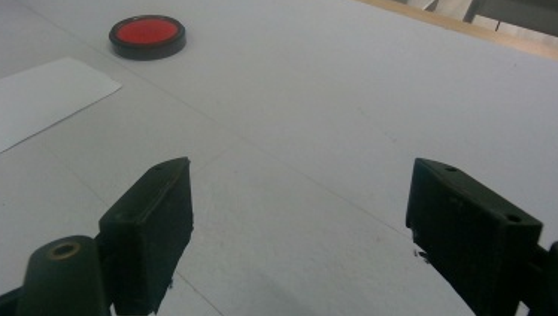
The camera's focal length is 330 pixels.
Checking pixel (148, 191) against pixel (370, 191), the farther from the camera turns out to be pixel (370, 191).
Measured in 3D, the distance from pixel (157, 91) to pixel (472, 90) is 0.27 m.
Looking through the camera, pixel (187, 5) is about 0.38 m away.
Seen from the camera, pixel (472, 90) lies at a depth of 0.29 m.
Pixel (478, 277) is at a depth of 0.07 m.
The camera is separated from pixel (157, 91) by 0.25 m.
